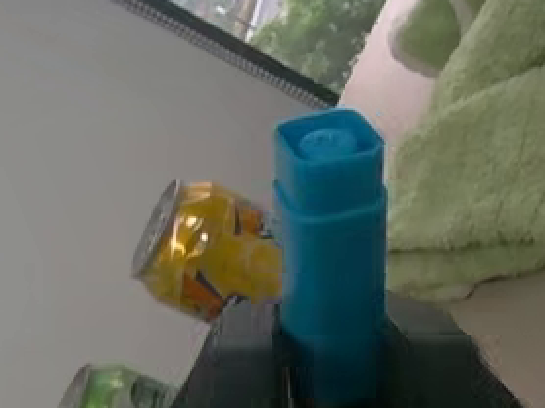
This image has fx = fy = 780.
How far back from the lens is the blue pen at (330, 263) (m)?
The camera is 0.081 metres from the blue pen at (330, 263).
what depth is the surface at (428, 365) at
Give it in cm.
7.7 centimetres, roughly.
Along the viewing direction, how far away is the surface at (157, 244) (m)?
That's 0.341 metres.
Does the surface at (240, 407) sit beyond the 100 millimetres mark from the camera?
no
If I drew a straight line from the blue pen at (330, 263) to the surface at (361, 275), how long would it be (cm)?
~0.4 centimetres
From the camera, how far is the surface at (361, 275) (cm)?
I'd estimate 8.2 centimetres.
